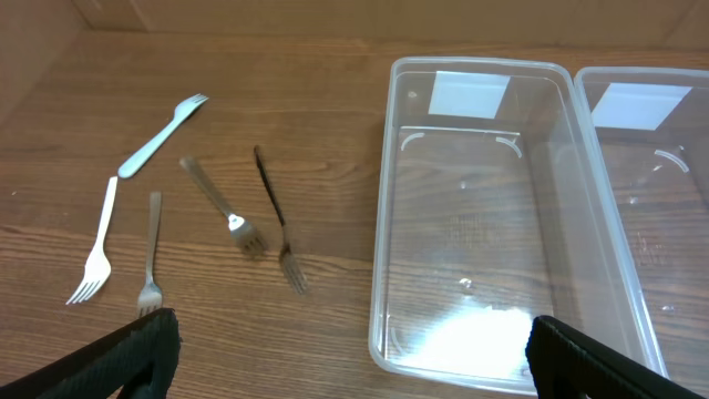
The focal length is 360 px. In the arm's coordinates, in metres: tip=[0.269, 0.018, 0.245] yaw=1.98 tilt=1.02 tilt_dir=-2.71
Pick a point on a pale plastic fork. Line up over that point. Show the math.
Pale plastic fork: pixel (96, 267)
Where the gripper would land: (361, 395)
Error right in the picture ≈ -0.281 m
Error up in the picture ≈ 0.116 m
Picture right, in the arm's axes = (cos(yaw), sin(yaw)) = (cos(1.98), sin(1.98)) = (-0.398, 0.917)
Picture up, in the arm's axes = (-sin(yaw), cos(yaw)) = (-0.917, -0.398)
Move = error right × picture right + error up × picture up = -0.281 × (-0.398, 0.917) + 0.116 × (-0.917, -0.398) = (0.005, -0.304) m
Target = tip + move = (0.269, 0.018) + (0.005, -0.304) = (0.274, -0.286) m
Distance to move = √(0.005² + (-0.304)²) = 0.304 m
Lined up before moving (within 0.02 m)? 0.304 ≥ 0.02, so no
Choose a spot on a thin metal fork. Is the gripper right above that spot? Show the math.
Thin metal fork: pixel (151, 294)
Where the gripper would land: (361, 395)
Error right in the picture ≈ -0.213 m
Error up in the picture ≈ 0.088 m
Picture right, in the arm's axes = (cos(yaw), sin(yaw)) = (cos(1.98), sin(1.98)) = (-0.398, 0.917)
Picture up, in the arm's axes = (-sin(yaw), cos(yaw)) = (-0.917, -0.398)
Move = error right × picture right + error up × picture up = -0.213 × (-0.398, 0.917) + 0.088 × (-0.917, -0.398) = (0.004, -0.230) m
Target = tip + move = (0.269, 0.018) + (0.004, -0.230) = (0.273, -0.212) m
Distance to move = √(0.004² + (-0.230)²) = 0.230 m
Lined up (within 0.02 m)? 0.230 ≥ 0.02, so no
